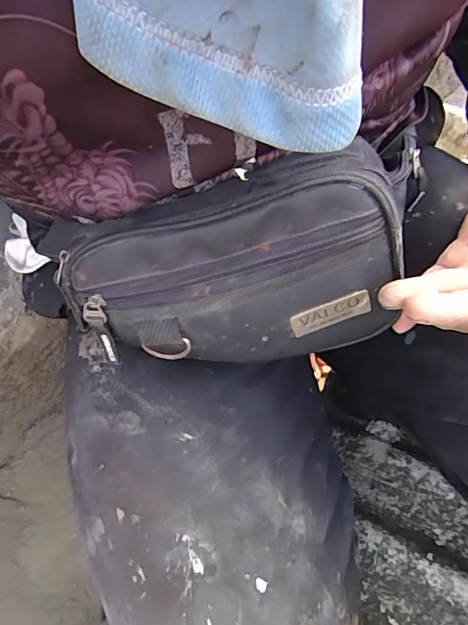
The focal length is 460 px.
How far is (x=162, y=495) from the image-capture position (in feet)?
0.884

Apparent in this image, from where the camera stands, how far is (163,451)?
0.917 ft

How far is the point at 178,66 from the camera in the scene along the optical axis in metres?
0.147

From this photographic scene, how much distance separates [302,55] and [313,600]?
266mm

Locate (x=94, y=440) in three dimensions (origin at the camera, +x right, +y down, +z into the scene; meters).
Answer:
(-0.092, 0.085, 0.304)

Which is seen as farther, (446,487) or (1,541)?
(1,541)

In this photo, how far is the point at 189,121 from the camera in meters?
0.196

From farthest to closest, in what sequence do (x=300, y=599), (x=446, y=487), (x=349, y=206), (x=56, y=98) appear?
(x=446, y=487), (x=300, y=599), (x=349, y=206), (x=56, y=98)

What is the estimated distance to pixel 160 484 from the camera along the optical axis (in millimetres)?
272

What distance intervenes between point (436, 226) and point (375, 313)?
94 millimetres

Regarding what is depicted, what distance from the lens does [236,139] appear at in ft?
0.660

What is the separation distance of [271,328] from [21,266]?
241 mm

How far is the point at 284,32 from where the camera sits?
140 millimetres

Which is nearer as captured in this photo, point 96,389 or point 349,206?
point 349,206

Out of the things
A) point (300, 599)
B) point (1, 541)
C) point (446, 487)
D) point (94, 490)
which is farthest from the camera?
point (1, 541)

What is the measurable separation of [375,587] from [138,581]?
19.9cm

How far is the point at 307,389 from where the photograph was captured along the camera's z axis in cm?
35.6

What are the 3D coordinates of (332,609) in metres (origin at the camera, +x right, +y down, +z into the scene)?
(0.056, 0.169, 0.261)

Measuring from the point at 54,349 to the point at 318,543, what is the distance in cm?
44.1

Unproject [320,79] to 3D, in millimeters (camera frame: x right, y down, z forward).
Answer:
(27, -72, 142)

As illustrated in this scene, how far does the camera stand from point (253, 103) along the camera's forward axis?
156mm

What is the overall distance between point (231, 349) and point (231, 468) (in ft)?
0.235

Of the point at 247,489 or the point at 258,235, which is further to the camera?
the point at 247,489
